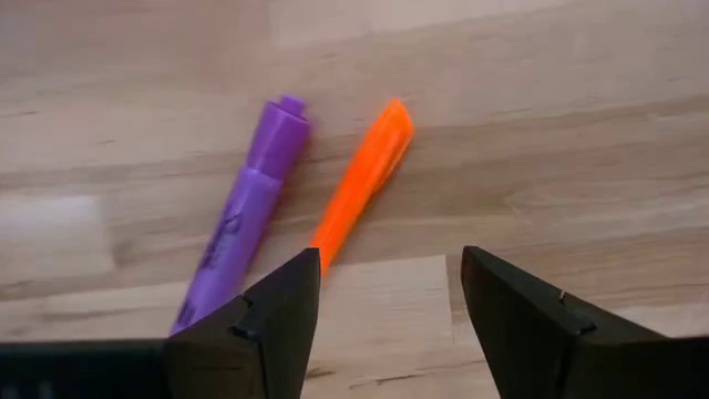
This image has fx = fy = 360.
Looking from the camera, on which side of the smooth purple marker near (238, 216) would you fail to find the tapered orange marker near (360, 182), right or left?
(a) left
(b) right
a
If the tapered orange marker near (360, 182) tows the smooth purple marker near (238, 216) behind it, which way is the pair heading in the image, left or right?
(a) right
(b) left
a
